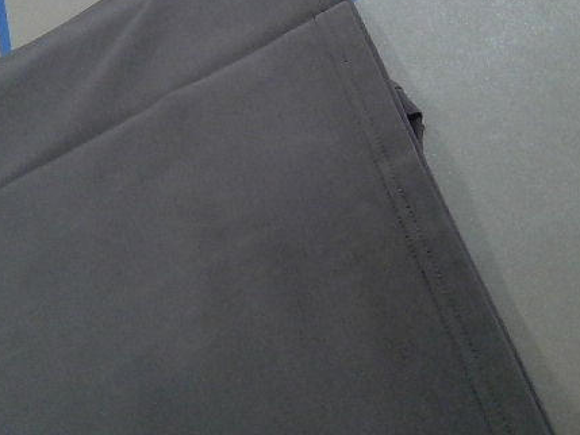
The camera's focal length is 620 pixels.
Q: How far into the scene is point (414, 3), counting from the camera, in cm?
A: Around 32.7 cm.
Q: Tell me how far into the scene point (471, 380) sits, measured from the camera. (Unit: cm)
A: Around 26.5 cm.
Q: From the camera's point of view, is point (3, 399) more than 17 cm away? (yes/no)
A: Yes.
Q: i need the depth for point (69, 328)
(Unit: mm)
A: Around 350 mm.
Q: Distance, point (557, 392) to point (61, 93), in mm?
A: Around 334 mm.
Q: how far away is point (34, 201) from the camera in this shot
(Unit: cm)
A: Around 38.7 cm.
